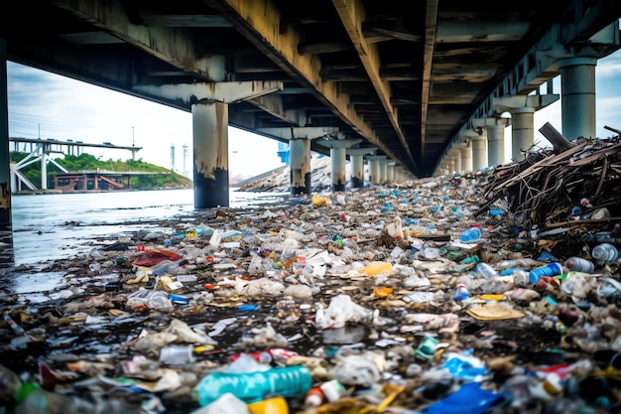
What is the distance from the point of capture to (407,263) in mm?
4094

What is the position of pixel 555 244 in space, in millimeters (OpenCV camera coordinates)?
(1953, 301, 3801)

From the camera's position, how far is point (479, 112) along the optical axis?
64.4 ft

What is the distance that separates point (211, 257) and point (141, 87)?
9360 mm

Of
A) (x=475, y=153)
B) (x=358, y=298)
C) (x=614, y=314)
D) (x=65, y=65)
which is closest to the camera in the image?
(x=614, y=314)

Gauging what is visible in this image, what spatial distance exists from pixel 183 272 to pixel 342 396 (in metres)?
2.60

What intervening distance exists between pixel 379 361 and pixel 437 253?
2598 millimetres

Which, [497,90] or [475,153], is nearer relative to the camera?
[497,90]

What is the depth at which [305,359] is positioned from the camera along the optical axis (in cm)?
195

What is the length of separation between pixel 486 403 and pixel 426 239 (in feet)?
11.5

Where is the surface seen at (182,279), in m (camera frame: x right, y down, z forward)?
(-0.98, 0.55, 3.64)

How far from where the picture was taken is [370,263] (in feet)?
12.5

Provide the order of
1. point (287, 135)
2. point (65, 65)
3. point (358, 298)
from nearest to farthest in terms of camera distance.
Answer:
1. point (358, 298)
2. point (65, 65)
3. point (287, 135)

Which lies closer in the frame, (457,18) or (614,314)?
(614,314)

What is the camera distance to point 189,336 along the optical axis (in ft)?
7.38

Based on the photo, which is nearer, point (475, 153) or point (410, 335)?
point (410, 335)

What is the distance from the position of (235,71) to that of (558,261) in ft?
32.8

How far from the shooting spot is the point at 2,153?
8758 mm

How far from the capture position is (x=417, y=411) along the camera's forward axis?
151 centimetres

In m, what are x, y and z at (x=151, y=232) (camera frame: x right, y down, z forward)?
(-2.23, 0.36, 6.67)

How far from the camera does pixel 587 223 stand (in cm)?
388

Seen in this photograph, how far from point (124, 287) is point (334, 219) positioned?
14.2 ft

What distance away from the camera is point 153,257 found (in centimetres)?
441
